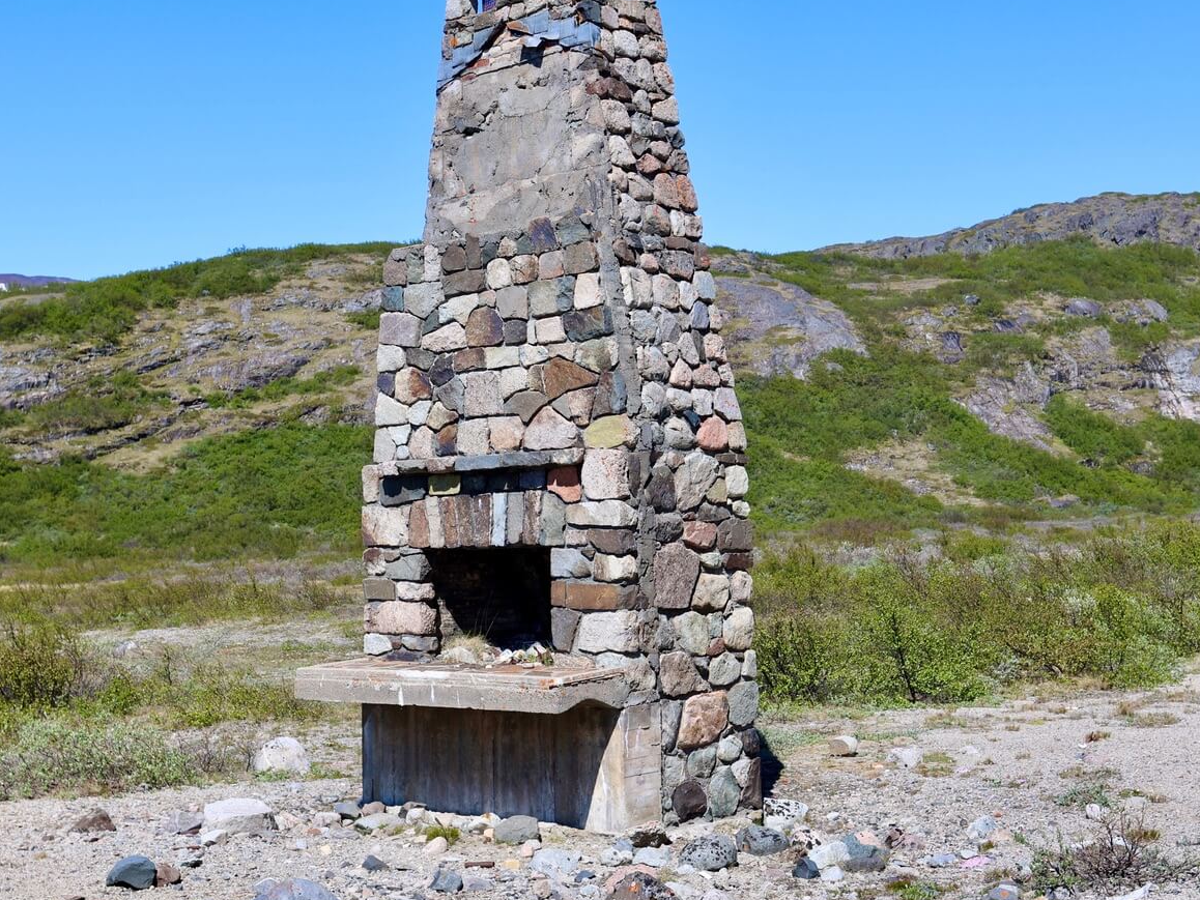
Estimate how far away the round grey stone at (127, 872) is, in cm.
711.3
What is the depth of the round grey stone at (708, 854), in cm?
730.9
